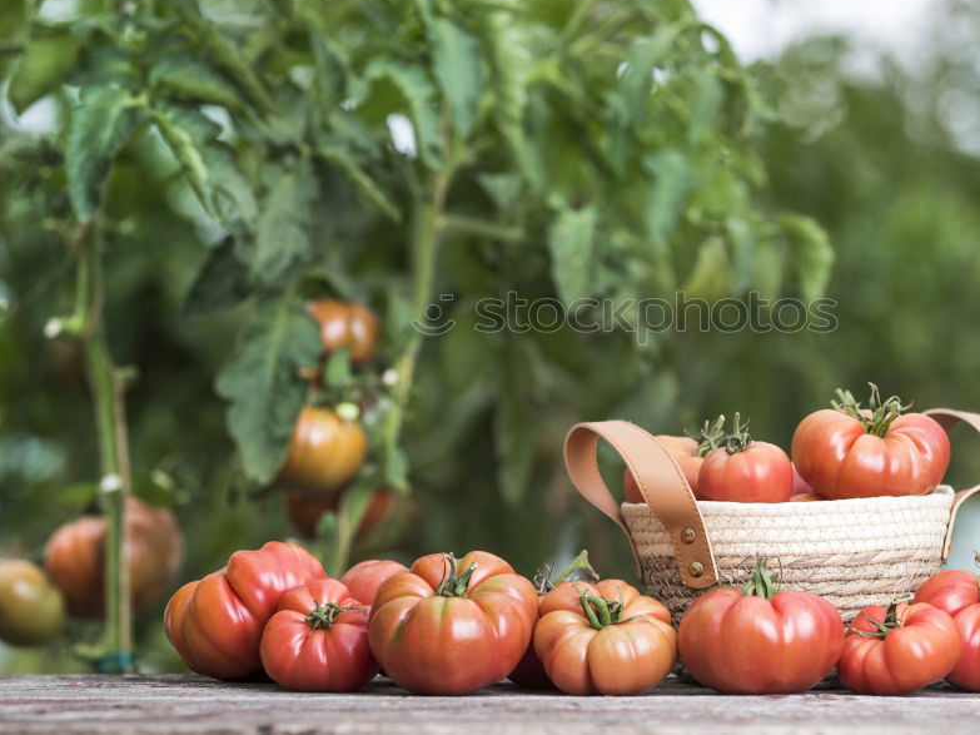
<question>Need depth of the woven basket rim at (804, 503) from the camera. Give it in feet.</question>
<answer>approx. 3.3 ft</answer>
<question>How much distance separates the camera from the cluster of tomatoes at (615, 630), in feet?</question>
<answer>approx. 3.1 ft</answer>
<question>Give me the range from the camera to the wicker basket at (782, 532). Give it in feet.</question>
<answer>approx. 3.3 ft</answer>
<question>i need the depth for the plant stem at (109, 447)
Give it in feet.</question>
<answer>approx. 4.1 ft</answer>
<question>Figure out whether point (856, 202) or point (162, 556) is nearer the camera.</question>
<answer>point (162, 556)</answer>
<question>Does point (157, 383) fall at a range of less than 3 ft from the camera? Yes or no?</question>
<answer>no</answer>
